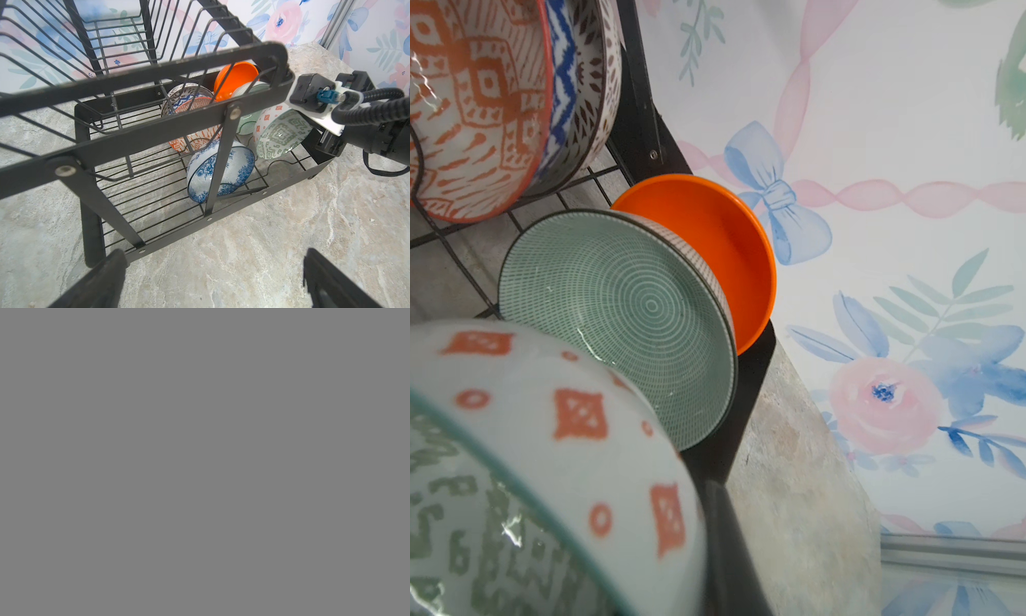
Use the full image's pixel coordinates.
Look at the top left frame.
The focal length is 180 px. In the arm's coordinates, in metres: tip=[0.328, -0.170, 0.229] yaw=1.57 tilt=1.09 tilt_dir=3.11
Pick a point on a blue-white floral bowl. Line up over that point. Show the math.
Blue-white floral bowl: at (237, 166)
Spot straight below the gripper: (204, 283)
Error right in the picture ≈ 0.056 m
Error up in the picture ≈ 0.159 m
Picture right, in the arm's axes = (cos(yaw), sin(yaw)) = (cos(1.57), sin(1.57)) = (0.001, 1.000)
Picture up, in the arm's axes = (-sin(yaw), cos(yaw)) = (-1.000, 0.001)
Move = error right · picture right + error up · picture up = 0.056 · (0.001, 1.000) + 0.159 · (-1.000, 0.001) = (-0.159, 0.056) m
Target = tip + move = (0.328, -0.170) + (-0.159, 0.056) = (0.169, -0.114) m
Length of the move = √((-0.159)² + 0.056²) = 0.169 m
Already lined up (within 0.02 m)? 0.169 ≥ 0.02, so no
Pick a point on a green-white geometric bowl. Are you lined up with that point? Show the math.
Green-white geometric bowl: at (280, 135)
Spot straight below the gripper: (204, 283)
Error right in the picture ≈ 0.149 m
Error up in the picture ≈ 0.230 m
Picture right, in the arm's axes = (cos(yaw), sin(yaw)) = (cos(1.57), sin(1.57)) = (0.001, 1.000)
Picture up, in the arm's axes = (-sin(yaw), cos(yaw)) = (-1.000, 0.001)
Move = error right · picture right + error up · picture up = 0.149 · (0.001, 1.000) + 0.230 · (-1.000, 0.001) = (-0.230, 0.149) m
Target = tip + move = (0.328, -0.170) + (-0.230, 0.149) = (0.098, -0.021) m
Length of the move = √((-0.230)² + 0.149²) = 0.274 m
Lined up (within 0.02 m)? 0.274 ≥ 0.02, so no
